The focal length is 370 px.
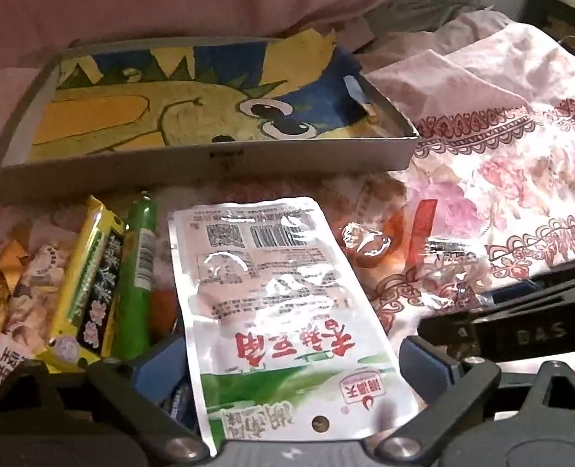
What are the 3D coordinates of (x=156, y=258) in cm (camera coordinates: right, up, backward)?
(-7.7, -1.4, -20.8)

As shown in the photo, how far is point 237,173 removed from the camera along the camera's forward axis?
27.2cm

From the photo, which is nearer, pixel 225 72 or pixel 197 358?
pixel 197 358

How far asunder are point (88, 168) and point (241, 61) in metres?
0.27

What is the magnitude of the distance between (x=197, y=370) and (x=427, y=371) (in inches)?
3.59

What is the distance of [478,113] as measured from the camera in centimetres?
42.3

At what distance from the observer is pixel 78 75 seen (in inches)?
14.47

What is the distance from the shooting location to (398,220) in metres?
0.29

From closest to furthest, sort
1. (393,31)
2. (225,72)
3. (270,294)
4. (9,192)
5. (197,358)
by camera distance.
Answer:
(197,358)
(270,294)
(9,192)
(225,72)
(393,31)

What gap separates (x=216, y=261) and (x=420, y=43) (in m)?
0.59

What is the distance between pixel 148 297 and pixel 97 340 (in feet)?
0.12

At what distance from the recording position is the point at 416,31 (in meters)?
0.65

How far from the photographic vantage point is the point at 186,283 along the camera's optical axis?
0.18m

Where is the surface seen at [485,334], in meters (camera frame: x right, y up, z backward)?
(0.082, -0.041, -0.134)

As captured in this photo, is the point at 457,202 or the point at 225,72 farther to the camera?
the point at 225,72

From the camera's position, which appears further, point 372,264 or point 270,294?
point 372,264

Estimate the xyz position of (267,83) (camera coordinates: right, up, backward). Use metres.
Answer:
(-0.024, 0.175, -0.409)

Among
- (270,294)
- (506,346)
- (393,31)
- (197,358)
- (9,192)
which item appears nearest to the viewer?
(506,346)

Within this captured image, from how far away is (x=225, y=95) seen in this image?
1.227 feet

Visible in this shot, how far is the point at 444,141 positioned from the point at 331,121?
0.14 m

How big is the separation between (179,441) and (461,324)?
135 millimetres

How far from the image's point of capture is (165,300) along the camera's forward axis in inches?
7.44

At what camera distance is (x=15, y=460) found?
0.04m
